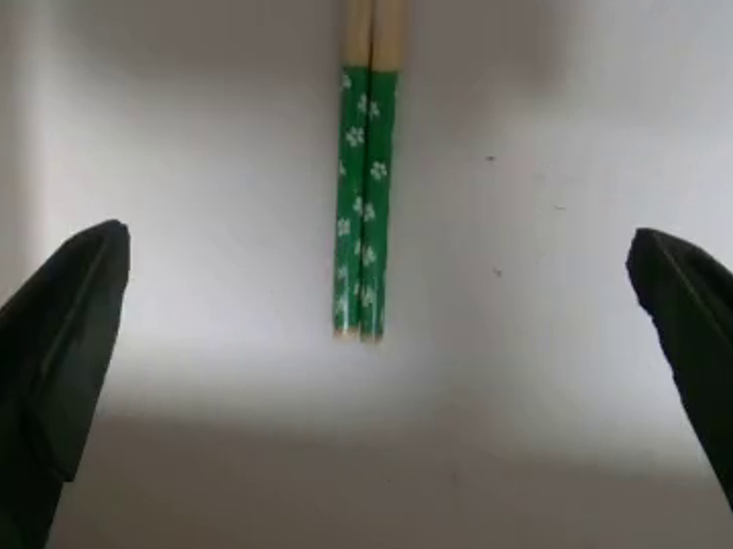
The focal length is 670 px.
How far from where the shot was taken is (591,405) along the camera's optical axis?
0.222 meters

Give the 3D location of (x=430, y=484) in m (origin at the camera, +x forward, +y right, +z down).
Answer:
(0.236, 0.022, 0.073)

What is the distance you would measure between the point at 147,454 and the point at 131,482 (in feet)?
0.045

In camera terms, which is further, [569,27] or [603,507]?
[603,507]

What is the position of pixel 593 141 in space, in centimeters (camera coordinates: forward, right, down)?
(18.5, 6.2, -3.7)

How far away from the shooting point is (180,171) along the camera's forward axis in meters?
0.191

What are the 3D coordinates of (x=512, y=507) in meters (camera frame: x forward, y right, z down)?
(0.239, 0.051, 0.082)

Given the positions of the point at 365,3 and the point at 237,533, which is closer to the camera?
the point at 365,3

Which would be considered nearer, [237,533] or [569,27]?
[569,27]

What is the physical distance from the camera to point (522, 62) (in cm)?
17.7

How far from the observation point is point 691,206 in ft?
0.632

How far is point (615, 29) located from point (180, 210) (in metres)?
0.129

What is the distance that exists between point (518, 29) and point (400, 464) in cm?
14.5

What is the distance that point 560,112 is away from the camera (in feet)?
0.597

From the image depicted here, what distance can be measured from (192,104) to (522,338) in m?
0.122

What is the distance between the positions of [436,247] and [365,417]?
66mm

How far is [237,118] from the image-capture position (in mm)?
185

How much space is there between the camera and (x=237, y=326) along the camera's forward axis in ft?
0.696

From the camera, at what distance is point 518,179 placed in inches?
7.49

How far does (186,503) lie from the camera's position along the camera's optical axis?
0.781 ft

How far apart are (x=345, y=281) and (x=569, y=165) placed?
0.072 m
